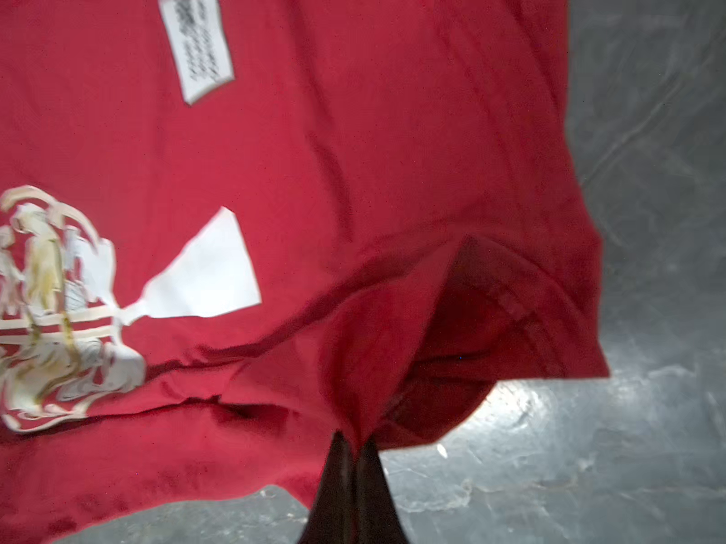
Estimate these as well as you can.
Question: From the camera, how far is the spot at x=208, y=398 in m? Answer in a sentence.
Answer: In camera coordinates, the spot at x=208, y=398 has a depth of 0.183 meters.

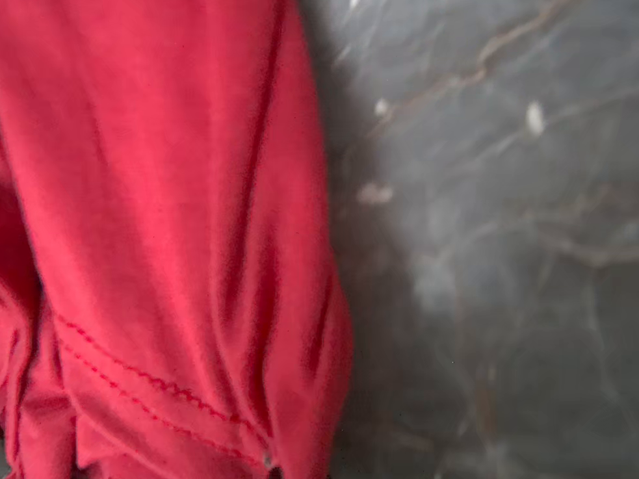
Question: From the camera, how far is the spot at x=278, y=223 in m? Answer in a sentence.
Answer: In camera coordinates, the spot at x=278, y=223 has a depth of 0.082 meters.

